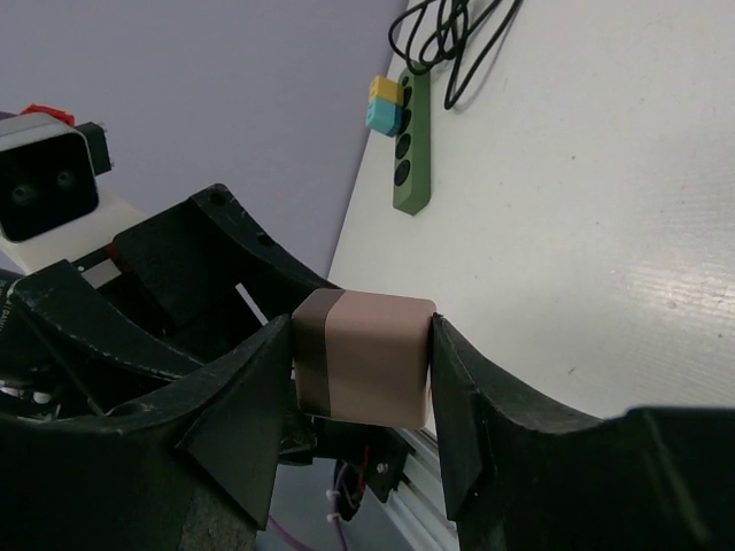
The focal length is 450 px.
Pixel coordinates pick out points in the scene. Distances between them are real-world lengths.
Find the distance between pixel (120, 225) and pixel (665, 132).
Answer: Straight line: 347 mm.
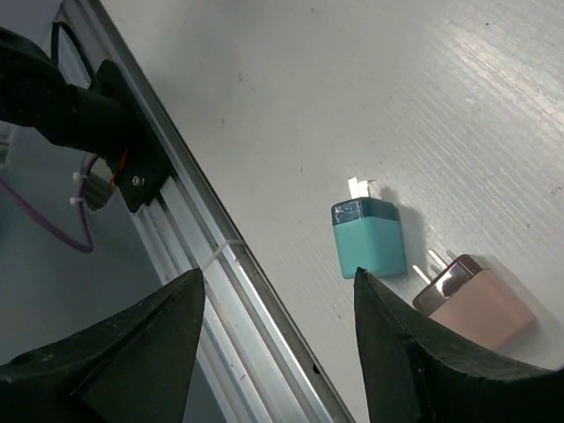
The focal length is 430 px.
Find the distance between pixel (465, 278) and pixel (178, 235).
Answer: Straight line: 271 mm.
